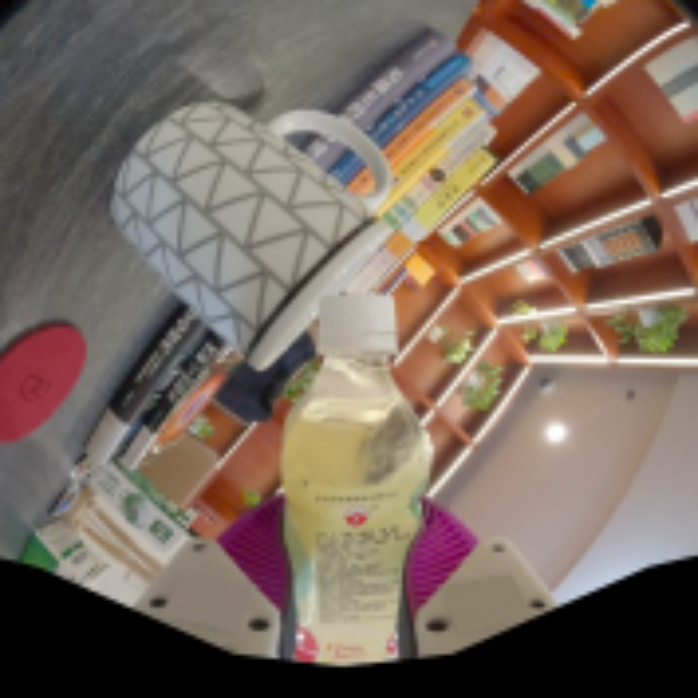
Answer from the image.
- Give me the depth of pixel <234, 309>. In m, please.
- The depth is 0.103 m.
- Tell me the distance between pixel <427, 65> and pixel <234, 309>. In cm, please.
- Around 23.0 cm.
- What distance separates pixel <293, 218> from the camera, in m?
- It's 0.098 m away.
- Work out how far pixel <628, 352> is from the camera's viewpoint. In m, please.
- 1.544 m from the camera.
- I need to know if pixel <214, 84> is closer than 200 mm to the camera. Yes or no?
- Yes
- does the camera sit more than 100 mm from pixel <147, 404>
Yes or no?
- Yes
